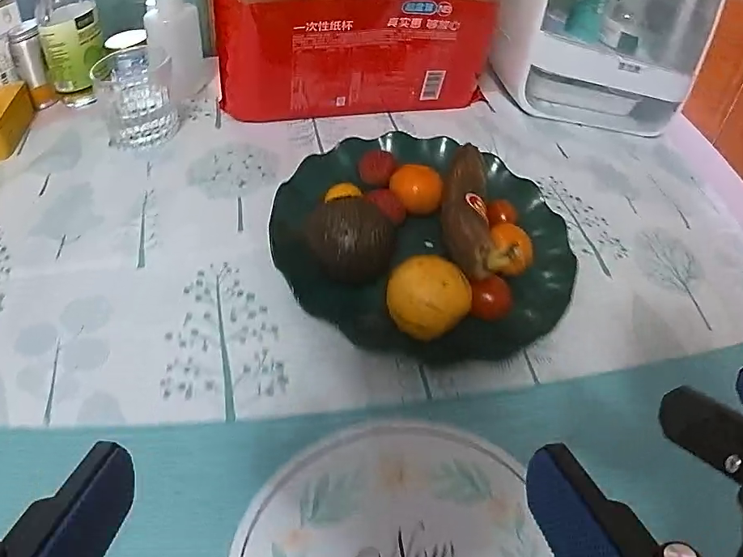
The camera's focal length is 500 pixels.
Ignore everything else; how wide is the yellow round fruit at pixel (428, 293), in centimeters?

In reality, the yellow round fruit at pixel (428, 293) is 5.3 centimeters wide.

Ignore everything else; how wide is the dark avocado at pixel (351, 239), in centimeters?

In reality, the dark avocado at pixel (351, 239) is 5.5 centimeters wide.

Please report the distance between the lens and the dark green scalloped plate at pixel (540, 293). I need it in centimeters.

From where the picture was taken, the dark green scalloped plate at pixel (540, 293) is about 34.8 centimeters away.

